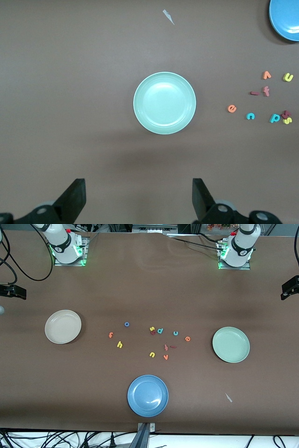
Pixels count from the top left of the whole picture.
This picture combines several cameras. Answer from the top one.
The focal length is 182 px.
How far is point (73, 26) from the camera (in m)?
0.56
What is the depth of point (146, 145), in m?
0.61
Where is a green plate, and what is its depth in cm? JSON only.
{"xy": [164, 103], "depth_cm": 59.1}
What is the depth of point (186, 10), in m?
0.56
